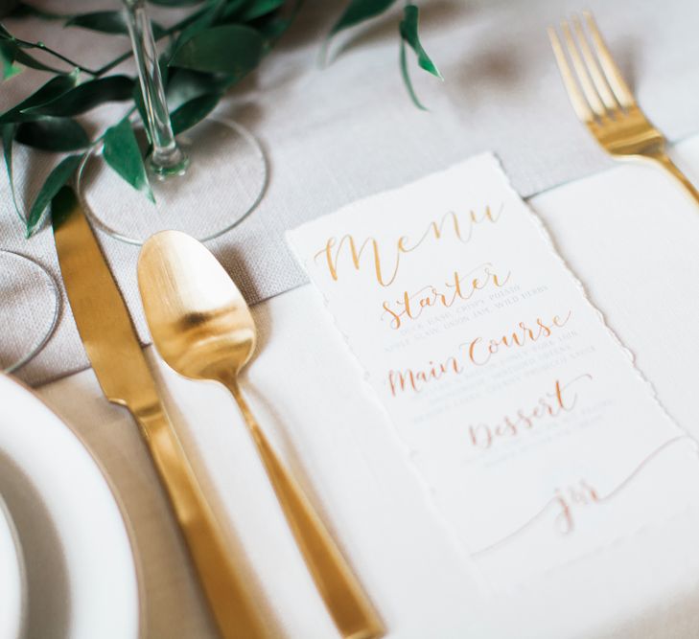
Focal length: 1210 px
Prompt: Checking: how far is the spoon bowl seen at <194, 309> from my camera right now? Report lengths in centimetres. Leave out the unit.
Response: 43.6

Prompt: What does the spoon bowl seen at <194, 309> measure across? Report lengths in centimetres. Leave out the unit.
Response: 3.4

Prompt: Is the gold fork seen at <609, 100> more than 4 cm in width? Return a boolean.
Response: false

Prompt: Grasp planning: width of the fork tine seen at <582, 72>? Report lengths in centimetres. Leave out the unit.
Response: 0.4

